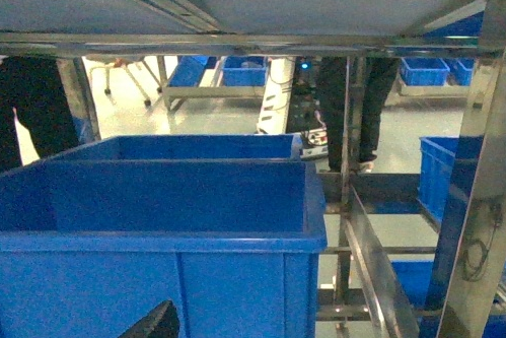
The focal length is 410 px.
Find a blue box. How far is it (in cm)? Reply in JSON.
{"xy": [129, 147], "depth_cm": 102.1}
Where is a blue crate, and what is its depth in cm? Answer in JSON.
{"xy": [57, 212], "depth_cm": 70.4}
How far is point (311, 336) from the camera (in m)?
0.436
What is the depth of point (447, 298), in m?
0.314
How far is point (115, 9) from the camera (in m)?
0.308
